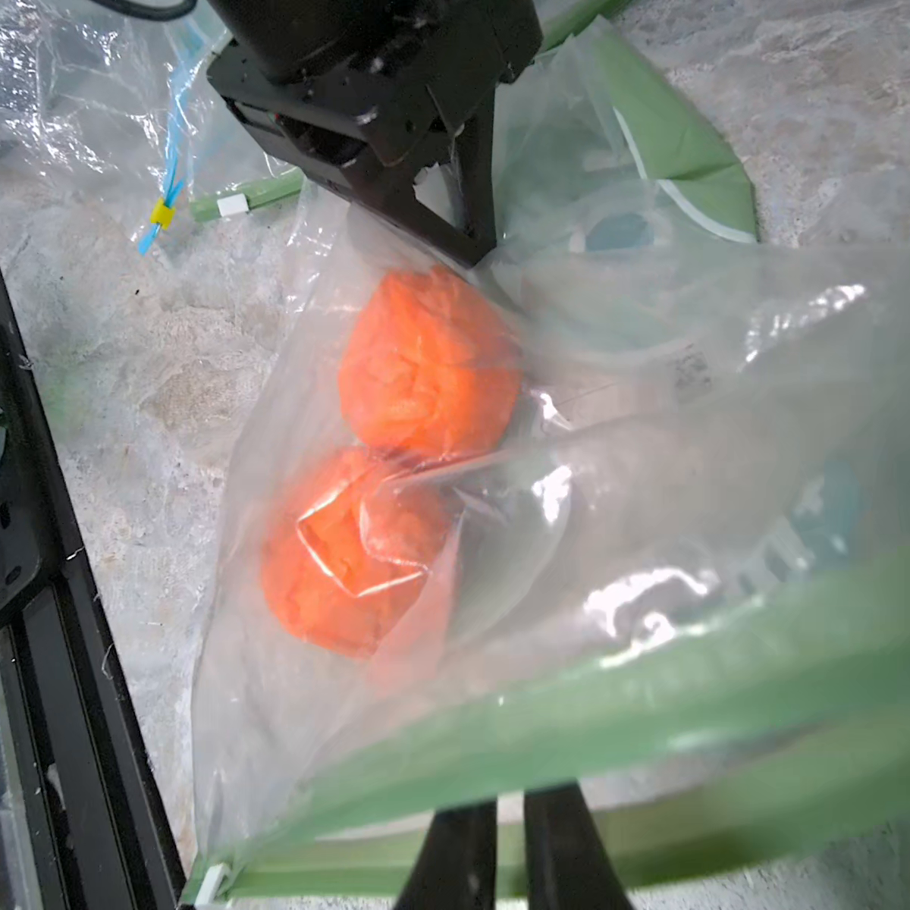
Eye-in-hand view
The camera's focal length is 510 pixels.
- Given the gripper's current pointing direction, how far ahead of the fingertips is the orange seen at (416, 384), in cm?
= 11.0
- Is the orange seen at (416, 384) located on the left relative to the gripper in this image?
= yes
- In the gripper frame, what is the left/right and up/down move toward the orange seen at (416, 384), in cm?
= left 3.1; up 2.6
